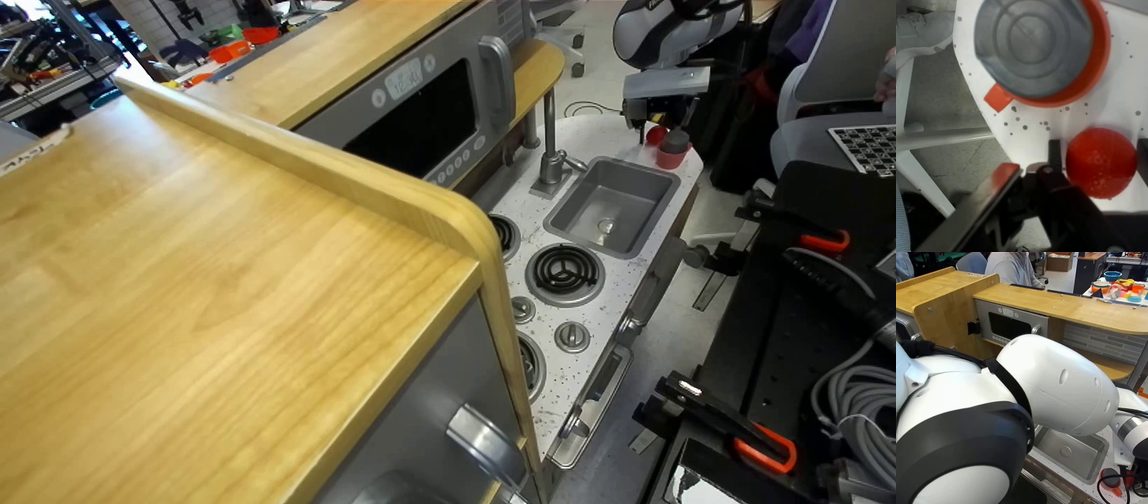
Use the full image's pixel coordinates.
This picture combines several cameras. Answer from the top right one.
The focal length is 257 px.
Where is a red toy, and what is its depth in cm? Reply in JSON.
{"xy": [1100, 171], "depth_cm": 14.4}
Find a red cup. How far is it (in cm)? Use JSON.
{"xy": [1102, 52], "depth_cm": 11.4}
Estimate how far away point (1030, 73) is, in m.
0.096
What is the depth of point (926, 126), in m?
0.840
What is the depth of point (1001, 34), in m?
0.094
